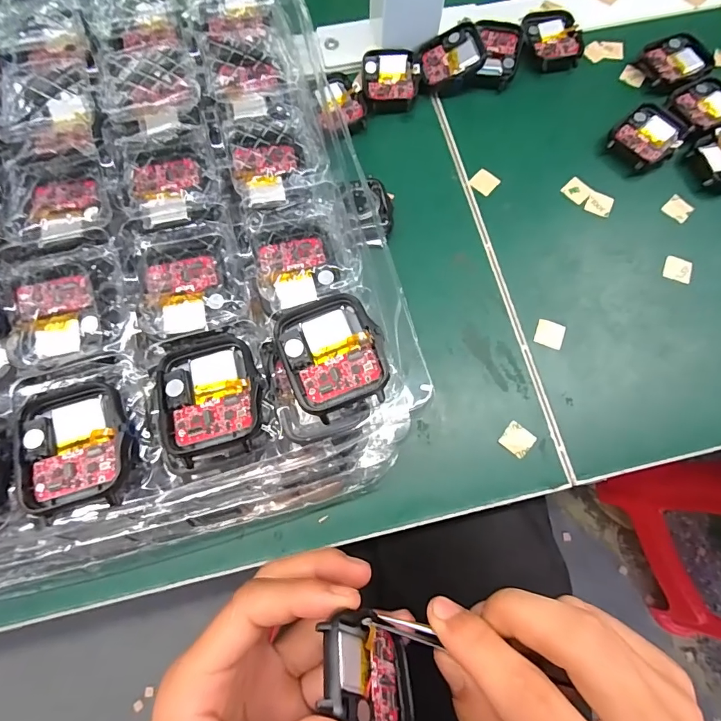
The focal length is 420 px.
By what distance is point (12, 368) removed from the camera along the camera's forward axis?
16.7cm

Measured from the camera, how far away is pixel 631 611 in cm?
86.5

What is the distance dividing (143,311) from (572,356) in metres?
0.222

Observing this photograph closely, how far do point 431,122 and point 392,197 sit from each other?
0.067 metres

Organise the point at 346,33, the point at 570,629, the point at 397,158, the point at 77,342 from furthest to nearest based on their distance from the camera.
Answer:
1. the point at 346,33
2. the point at 397,158
3. the point at 77,342
4. the point at 570,629

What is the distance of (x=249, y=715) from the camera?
18.2 cm

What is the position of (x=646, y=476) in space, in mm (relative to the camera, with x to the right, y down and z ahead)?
(540, 219, 799)

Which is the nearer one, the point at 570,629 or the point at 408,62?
the point at 570,629

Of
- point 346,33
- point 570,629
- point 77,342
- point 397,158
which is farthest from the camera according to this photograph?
point 346,33

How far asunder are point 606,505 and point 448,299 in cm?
91.5

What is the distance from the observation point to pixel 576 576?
0.891 m

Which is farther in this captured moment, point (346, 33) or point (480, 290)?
point (346, 33)

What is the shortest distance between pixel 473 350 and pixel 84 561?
217 mm

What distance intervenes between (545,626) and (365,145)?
0.274 metres

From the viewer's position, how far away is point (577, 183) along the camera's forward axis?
272mm

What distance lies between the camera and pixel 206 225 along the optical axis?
0.633 ft

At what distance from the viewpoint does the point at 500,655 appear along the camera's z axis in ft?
0.503

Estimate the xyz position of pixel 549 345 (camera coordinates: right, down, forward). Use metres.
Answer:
(0.108, -0.009, 0.243)

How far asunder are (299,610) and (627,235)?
10.83 inches

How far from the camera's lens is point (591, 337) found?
244 millimetres

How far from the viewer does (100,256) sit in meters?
0.187

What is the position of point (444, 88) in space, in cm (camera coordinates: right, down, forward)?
(5.7, -18.6, 28.9)

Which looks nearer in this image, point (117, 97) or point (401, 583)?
point (117, 97)
